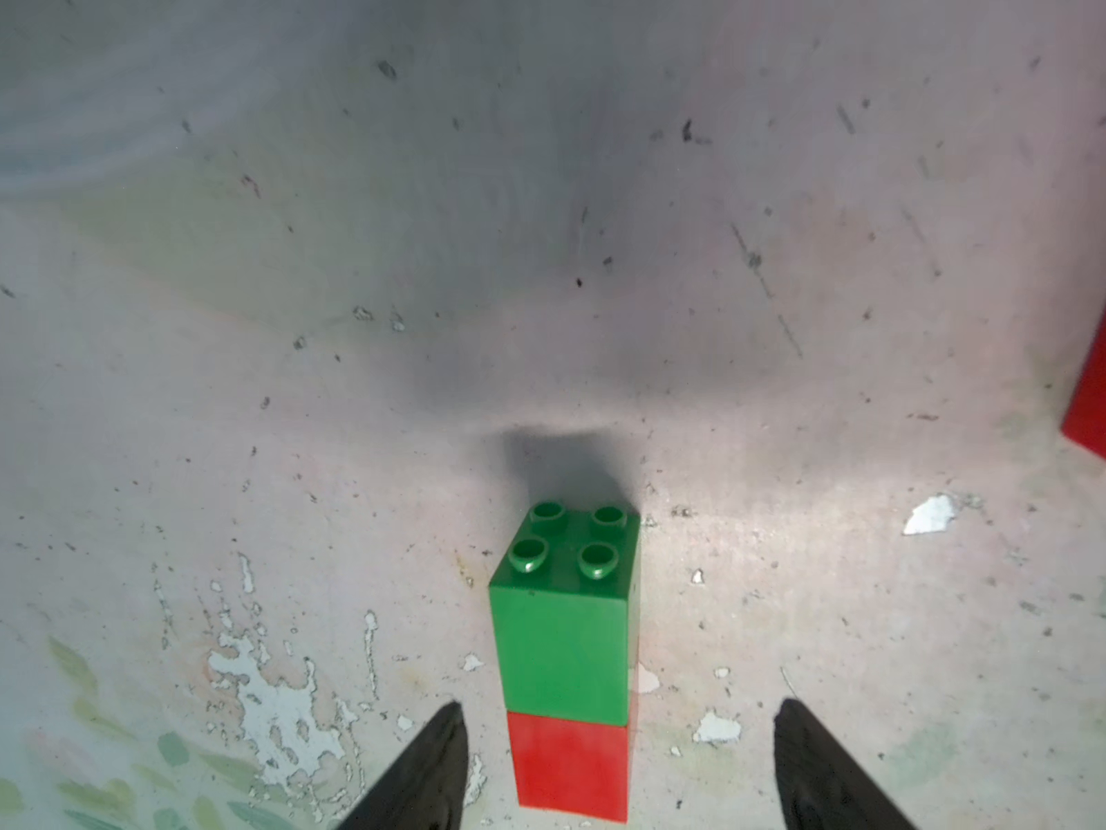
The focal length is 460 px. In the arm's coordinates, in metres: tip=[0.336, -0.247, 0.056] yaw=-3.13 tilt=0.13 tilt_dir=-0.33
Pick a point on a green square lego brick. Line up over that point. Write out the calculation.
Green square lego brick: pixel (560, 617)
Spot straight below the gripper: (625, 669)
Gap right in the image ≈ -0.014 m
Gap up in the image ≈ 0.012 m
Image right, in the arm's axes = (cos(yaw), sin(yaw)) = (cos(-3.13), sin(-3.13)) = (-1.000, -0.012)
Image up, in the arm's axes = (-sin(yaw), cos(yaw)) = (0.012, -1.000)
Move = gap right · image right + gap up · image up = -0.014 · (-1.000, -0.012) + 0.012 · (0.012, -1.000) = (0.014, -0.012) m
Goal = tip + move = (0.336, -0.247) + (0.014, -0.012) = (0.350, -0.259) m
Length of the move = √(0.014² + (-0.012)²) = 0.018 m
Already lined up (within 0.02 m)? 0.018 < 0.02, so yes
